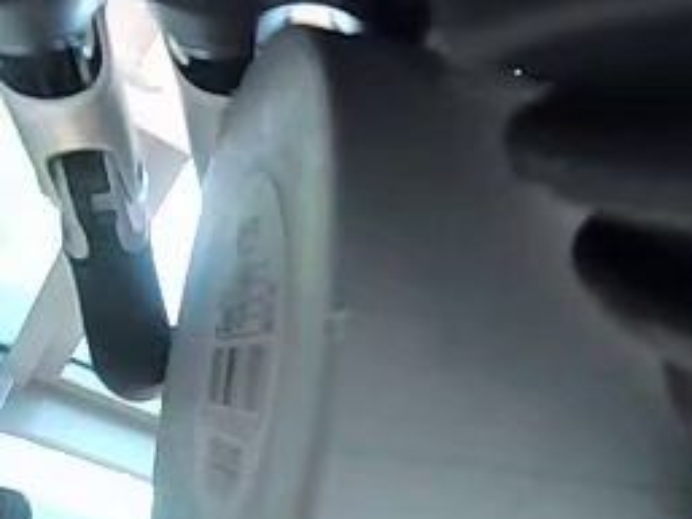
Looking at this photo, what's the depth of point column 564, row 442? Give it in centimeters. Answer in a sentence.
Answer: In this image, the depth of point column 564, row 442 is roughly 8 cm.
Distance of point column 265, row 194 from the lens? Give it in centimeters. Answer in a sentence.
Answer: The picture puts point column 265, row 194 at a depth of 10 cm.
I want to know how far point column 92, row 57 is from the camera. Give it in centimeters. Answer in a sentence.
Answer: In this image, the depth of point column 92, row 57 is roughly 12 cm.
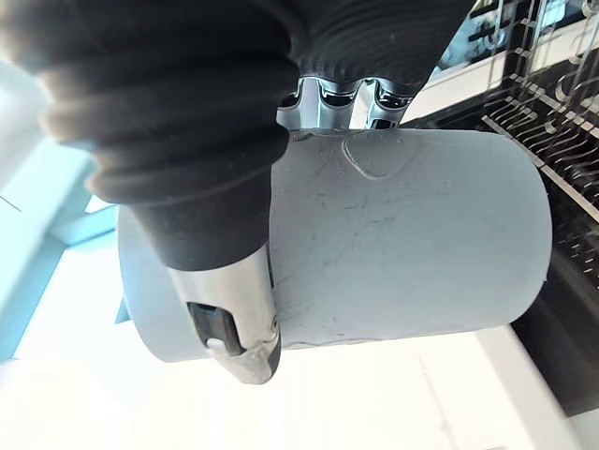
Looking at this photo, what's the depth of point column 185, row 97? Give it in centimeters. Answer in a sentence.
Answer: In this image, the depth of point column 185, row 97 is roughly 4 cm.
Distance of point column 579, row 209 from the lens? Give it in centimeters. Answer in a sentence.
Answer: The picture puts point column 579, row 209 at a depth of 42 cm.
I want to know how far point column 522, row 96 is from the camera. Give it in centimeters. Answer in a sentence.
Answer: In this image, the depth of point column 522, row 96 is roughly 60 cm.
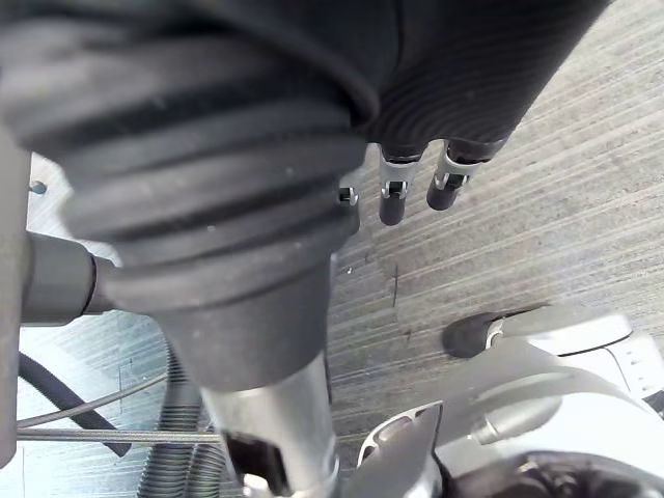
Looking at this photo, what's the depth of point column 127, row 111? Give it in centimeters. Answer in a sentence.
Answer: In this image, the depth of point column 127, row 111 is roughly 4 cm.
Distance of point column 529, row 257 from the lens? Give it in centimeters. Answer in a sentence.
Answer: The picture puts point column 529, row 257 at a depth of 53 cm.
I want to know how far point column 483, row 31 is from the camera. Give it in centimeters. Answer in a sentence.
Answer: In this image, the depth of point column 483, row 31 is roughly 7 cm.
